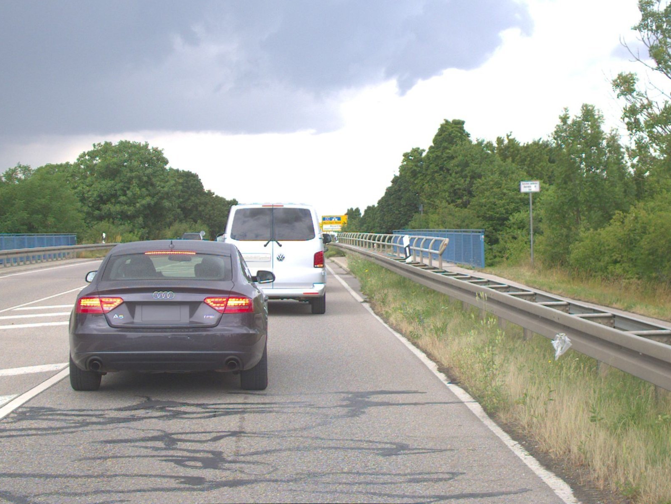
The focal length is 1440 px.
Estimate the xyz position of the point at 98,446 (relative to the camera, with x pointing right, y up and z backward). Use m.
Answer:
(-1.69, -1.38, -10.21)

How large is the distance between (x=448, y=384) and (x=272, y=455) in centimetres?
470

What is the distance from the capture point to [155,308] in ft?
40.6

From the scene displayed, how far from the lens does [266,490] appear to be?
850 cm

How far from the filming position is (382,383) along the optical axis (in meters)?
14.3

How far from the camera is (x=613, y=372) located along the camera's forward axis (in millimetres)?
12595

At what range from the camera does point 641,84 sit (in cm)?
2761

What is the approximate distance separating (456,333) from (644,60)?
11078 mm

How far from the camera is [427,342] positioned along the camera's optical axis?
18.5 m

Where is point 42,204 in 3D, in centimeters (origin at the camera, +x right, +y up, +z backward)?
(-1509, 244, -7377)

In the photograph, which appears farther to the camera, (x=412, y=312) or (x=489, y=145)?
(x=489, y=145)

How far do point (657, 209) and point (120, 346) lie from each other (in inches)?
977

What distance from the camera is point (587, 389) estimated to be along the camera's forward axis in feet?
38.2

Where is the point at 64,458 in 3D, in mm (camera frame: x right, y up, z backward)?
(-1814, -1373, -9585)

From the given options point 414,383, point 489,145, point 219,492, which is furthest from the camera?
point 489,145

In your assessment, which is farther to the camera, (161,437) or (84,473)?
(161,437)

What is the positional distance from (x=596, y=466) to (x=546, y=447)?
113cm

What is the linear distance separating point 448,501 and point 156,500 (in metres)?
1.64

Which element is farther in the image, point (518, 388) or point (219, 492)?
point (518, 388)

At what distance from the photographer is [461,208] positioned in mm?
76025

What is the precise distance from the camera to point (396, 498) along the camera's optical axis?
825cm

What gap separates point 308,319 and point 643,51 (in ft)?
27.5

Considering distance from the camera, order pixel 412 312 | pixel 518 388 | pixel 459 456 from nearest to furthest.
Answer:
pixel 459 456 → pixel 518 388 → pixel 412 312
